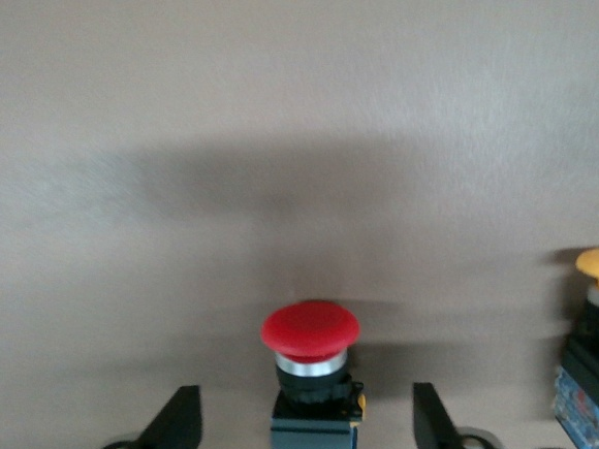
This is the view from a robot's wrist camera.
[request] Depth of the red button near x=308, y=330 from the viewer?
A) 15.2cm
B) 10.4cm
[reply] A
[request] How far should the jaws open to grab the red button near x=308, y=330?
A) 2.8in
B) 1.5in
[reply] B
